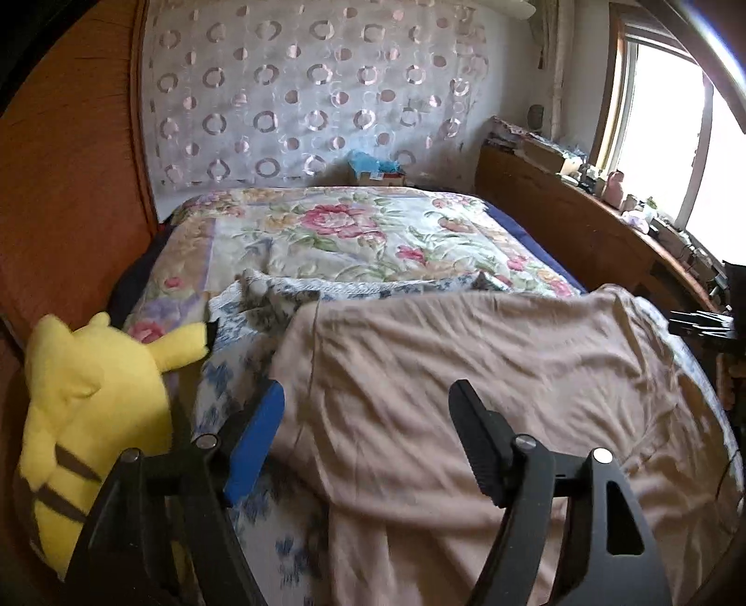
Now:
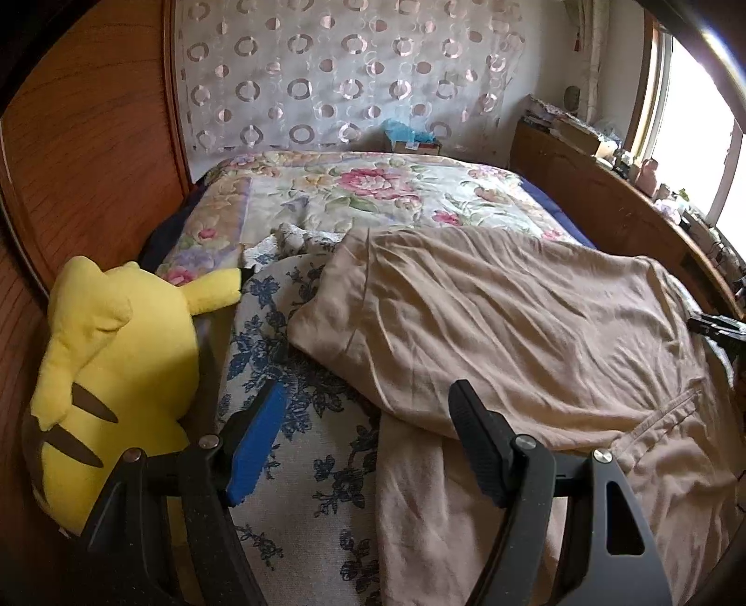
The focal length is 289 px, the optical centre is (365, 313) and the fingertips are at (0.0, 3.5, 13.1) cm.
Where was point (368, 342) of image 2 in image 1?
[315, 439]
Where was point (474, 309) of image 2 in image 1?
[417, 390]
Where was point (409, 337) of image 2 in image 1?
[353, 431]
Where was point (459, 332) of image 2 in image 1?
[400, 419]
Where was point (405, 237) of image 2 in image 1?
[351, 320]
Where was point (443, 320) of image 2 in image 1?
[384, 407]
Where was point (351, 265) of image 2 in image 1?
[298, 355]
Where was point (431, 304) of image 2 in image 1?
[375, 393]
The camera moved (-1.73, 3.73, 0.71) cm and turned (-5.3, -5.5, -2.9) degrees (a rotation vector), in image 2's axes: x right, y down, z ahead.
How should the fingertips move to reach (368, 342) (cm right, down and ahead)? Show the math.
In image 1: (315, 439)
Lens distortion: too large to triangulate
Depth by eye ≈ 14.4 cm
Right of the camera = (x - centre x) * depth / focal length = (368 - 365) * 14.4 / 289 = 0.1 cm
Down from the camera = (y - centre y) * depth / focal length = (342 - 313) * 14.4 / 289 = 1.4 cm
From the fingertips = (right, down, depth) - fingertips = (0.1, 1.4, 14.4) - (0.0, 3.5, 13.1) = (0.1, -2.1, 1.3) cm
Between the fingers? no
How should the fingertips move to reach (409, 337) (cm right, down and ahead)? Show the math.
In image 1: (353, 431)
Lens distortion: too large to triangulate
Depth by eye ≈ 14.5 cm
Right of the camera = (x - centre x) * depth / focal length = (409 - 365) * 14.5 / 289 = 2.2 cm
Down from the camera = (y - centre y) * depth / focal length = (337 - 313) * 14.5 / 289 = 1.2 cm
From the fingertips = (right, down, depth) - fingertips = (2.2, 1.2, 14.5) - (0.0, 3.5, 13.1) = (2.2, -2.3, 1.4) cm
Between the fingers? no
